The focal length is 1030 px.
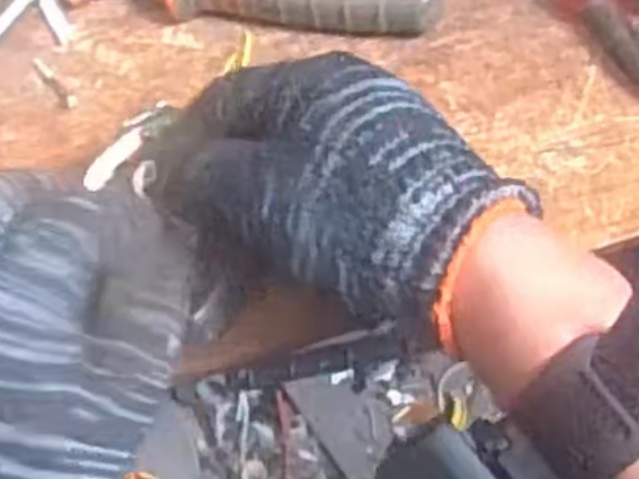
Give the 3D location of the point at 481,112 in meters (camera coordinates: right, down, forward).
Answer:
(0.071, -0.056, 0.449)

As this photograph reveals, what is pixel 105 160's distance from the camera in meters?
0.40

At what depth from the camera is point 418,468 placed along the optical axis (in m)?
0.31

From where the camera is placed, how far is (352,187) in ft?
1.02

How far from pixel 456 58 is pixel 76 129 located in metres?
0.17

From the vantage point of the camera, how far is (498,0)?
0.47 meters

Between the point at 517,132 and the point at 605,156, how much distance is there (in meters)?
0.04

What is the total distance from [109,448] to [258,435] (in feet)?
2.76

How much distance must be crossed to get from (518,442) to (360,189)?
3.52 inches

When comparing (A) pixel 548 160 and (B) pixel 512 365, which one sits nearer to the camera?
(B) pixel 512 365

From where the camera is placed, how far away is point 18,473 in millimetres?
322

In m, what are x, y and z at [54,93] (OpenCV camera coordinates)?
(-0.119, -0.066, 0.485)

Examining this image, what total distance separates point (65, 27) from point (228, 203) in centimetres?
20.9

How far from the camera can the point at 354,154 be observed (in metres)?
0.31

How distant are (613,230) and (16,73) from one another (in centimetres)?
28.1

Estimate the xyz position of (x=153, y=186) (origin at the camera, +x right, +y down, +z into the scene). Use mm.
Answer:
(-60, -19, 387)

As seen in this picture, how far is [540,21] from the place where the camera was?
1.515ft

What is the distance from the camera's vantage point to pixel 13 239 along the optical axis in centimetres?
33.9

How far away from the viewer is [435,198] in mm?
304

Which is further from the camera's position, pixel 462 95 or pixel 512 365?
pixel 462 95

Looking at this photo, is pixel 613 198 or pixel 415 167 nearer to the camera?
pixel 415 167
